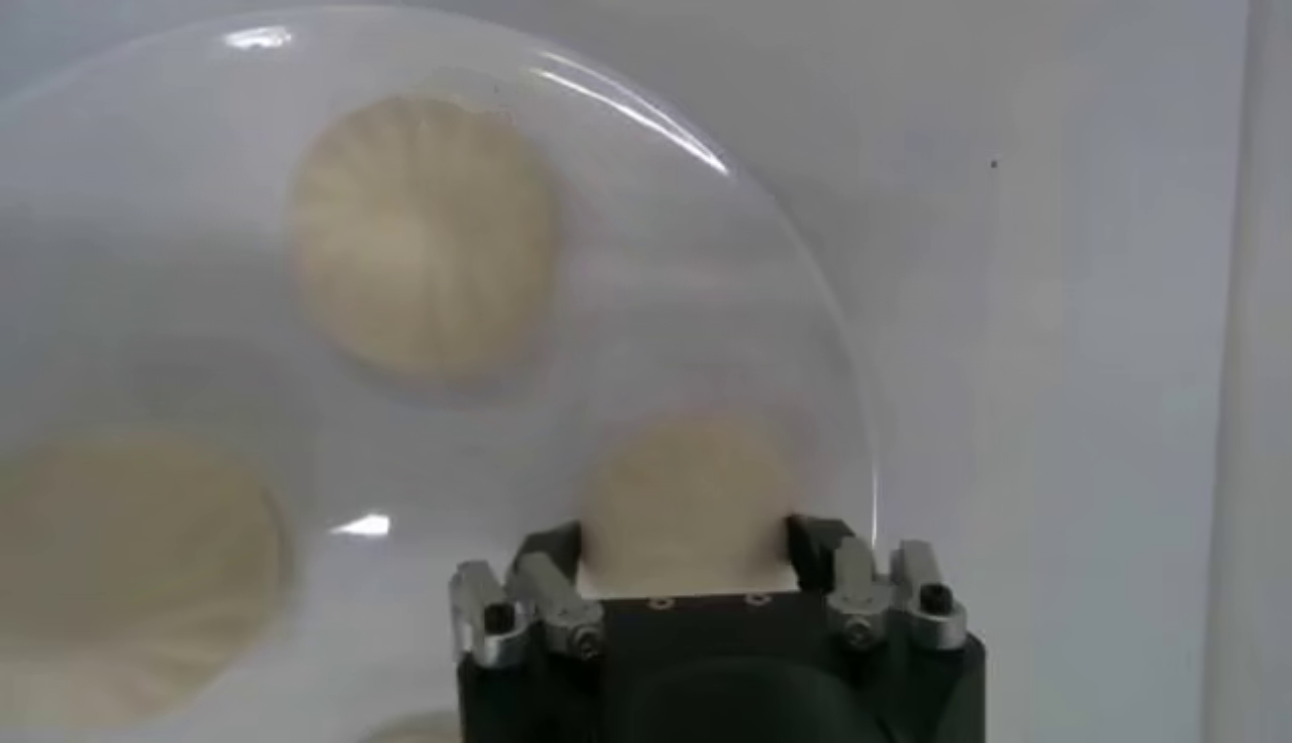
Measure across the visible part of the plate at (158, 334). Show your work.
True span ≈ 22.2 cm
Edges: (125, 425), (794, 235)
Span in pixels = sqrt((794 - 125)^2 + (425 - 235)^2) = 695 px
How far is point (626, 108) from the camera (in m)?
0.221
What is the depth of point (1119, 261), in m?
0.309
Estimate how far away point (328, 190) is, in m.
0.201
